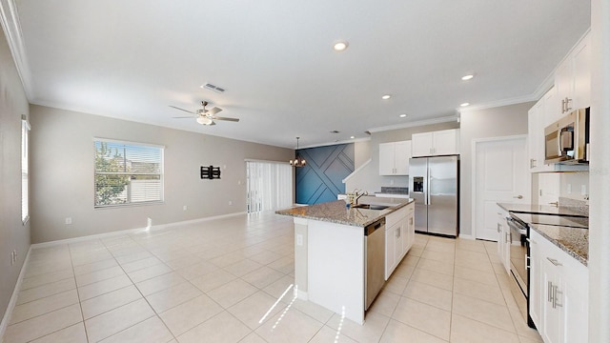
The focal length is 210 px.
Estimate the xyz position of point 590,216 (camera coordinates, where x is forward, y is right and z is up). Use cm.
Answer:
(92, 123, -19)

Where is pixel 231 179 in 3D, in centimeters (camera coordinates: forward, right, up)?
(719, -249, -27)

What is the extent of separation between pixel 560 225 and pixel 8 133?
530 centimetres

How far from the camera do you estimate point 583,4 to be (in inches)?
69.7

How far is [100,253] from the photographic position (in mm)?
3641

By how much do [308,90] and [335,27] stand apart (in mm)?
1517

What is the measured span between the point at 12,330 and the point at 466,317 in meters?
4.04

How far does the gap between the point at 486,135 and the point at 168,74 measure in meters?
5.65

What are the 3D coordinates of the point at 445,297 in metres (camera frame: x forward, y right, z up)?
(2.31, 1.52, -1.37)

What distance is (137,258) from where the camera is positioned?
3426 mm

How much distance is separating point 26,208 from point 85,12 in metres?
3.67

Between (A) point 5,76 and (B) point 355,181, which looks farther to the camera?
(B) point 355,181

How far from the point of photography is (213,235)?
15.6 ft

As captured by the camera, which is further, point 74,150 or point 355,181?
point 355,181

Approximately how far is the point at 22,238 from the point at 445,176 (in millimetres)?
7195

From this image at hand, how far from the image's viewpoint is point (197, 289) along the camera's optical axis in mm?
2502

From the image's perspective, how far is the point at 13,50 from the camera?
2.32m

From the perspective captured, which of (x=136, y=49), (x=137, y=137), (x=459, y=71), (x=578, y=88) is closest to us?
(x=578, y=88)

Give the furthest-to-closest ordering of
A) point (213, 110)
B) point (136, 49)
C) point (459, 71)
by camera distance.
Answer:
point (213, 110) > point (459, 71) > point (136, 49)

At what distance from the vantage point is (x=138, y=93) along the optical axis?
11.8 ft

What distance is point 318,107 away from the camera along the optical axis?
4.33m

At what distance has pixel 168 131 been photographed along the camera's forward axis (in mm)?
5656

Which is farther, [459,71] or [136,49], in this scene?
[459,71]
